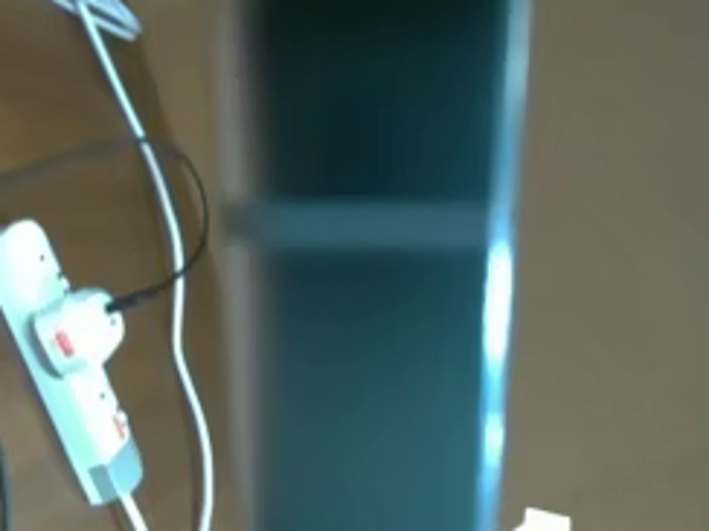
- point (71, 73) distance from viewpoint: 842 mm.
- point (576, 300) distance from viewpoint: 965 mm.
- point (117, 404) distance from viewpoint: 697 mm.
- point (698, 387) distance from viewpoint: 950 mm.
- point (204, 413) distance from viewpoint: 881 mm.
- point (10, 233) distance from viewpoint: 634 mm.
